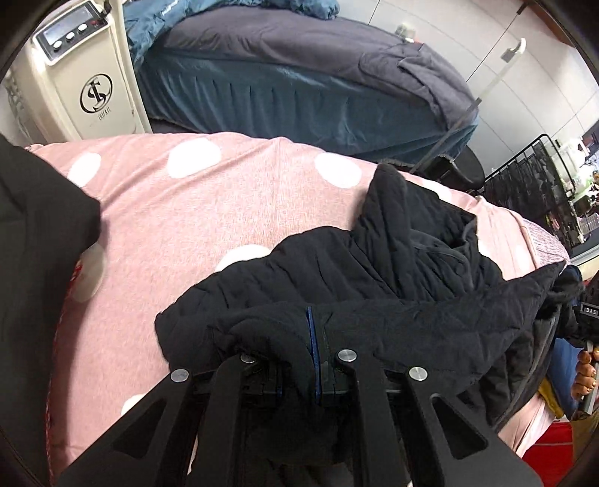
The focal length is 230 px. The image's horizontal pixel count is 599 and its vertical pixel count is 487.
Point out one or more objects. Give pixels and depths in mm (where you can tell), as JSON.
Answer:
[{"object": "black quilted garment", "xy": [404, 270], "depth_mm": 224}, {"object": "control panel", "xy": [70, 31]}, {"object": "dark grey blanket", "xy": [300, 49]}]

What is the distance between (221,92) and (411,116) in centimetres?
71.7

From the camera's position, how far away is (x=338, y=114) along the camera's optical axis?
64.0 cm

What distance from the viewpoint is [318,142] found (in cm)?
78.0

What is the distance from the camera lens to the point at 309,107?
0.66 m

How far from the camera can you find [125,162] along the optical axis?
0.22 m

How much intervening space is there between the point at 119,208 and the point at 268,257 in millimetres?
190

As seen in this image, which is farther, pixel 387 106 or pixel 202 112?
pixel 202 112

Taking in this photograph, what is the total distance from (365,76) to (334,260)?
1.867ft

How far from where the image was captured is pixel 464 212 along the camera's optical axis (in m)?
0.29

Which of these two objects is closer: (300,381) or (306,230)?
(300,381)

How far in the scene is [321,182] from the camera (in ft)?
0.94

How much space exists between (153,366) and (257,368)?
16.8 centimetres

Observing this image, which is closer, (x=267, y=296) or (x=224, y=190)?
(x=267, y=296)

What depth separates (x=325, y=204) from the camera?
0.28 m

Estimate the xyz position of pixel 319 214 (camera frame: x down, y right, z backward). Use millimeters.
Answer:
(-45, 24, -270)

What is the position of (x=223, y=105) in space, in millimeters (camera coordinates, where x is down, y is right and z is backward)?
(-623, -320, -787)

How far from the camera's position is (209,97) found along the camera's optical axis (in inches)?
30.21
